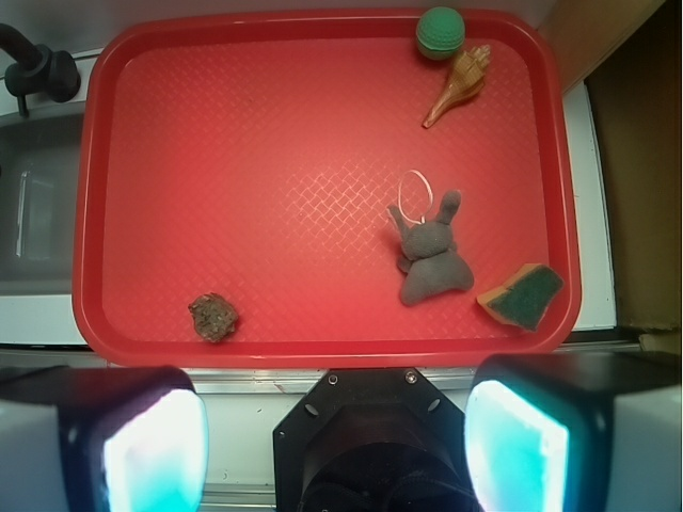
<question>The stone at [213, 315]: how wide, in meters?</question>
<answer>I'd say 0.032 meters.</answer>
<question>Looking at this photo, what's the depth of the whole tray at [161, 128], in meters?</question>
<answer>About 0.301 meters from the camera.</answer>
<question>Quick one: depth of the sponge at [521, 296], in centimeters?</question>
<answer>25.0 centimeters.</answer>
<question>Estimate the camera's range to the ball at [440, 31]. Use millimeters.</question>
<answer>The camera is 265 millimeters from the ball at [440, 31].</answer>
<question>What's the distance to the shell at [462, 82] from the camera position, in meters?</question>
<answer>It's roughly 0.273 meters from the lens.</answer>
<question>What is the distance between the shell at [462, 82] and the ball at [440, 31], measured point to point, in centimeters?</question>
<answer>4.3 centimeters or so.</answer>
